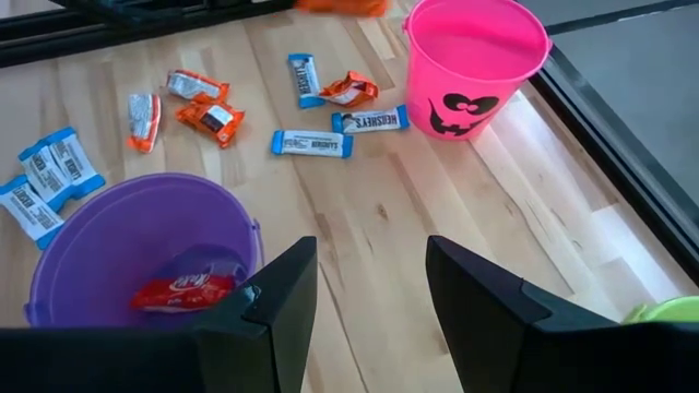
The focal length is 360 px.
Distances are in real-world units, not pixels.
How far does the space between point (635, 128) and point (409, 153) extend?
1.665 m

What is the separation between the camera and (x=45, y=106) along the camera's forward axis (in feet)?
1.444

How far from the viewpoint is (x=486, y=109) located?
1.252ft

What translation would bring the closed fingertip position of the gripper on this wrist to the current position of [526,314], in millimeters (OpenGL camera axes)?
(21, -3, 47)

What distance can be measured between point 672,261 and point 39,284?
1.874 feet

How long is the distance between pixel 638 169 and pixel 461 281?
461 mm

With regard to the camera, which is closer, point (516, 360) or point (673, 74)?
point (516, 360)

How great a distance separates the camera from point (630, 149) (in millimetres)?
1502

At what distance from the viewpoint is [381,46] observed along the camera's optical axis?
51.6 centimetres

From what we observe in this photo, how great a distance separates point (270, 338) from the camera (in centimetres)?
5.7

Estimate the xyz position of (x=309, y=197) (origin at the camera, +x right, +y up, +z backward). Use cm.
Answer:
(-4.3, -0.2, -39.8)

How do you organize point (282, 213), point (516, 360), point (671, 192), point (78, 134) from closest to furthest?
point (516, 360), point (282, 213), point (78, 134), point (671, 192)

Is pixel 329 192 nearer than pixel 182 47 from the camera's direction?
Yes

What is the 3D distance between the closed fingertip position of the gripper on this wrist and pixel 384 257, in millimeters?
266

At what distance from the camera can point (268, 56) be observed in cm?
49.7

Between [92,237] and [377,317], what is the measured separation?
0.250 m

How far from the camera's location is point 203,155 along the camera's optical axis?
0.417 m

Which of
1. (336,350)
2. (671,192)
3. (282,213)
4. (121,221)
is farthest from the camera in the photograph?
(671,192)

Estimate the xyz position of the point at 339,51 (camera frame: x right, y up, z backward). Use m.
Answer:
(-0.013, 0.204, -0.507)

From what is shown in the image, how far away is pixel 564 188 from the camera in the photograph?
41.7 cm

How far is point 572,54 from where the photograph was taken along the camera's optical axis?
1.770 m

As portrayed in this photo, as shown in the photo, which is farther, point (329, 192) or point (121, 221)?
point (329, 192)

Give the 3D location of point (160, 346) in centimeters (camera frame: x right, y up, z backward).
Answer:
(-1.8, -1.4, -3.3)

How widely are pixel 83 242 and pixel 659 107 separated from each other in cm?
216.9

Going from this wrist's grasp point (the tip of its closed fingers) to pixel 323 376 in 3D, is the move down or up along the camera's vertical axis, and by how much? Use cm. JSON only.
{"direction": "down", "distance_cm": 14.3}

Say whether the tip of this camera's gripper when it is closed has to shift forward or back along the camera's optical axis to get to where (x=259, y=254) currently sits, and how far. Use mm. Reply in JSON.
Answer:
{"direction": "forward", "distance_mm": 152}

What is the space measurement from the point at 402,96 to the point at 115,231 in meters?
0.358
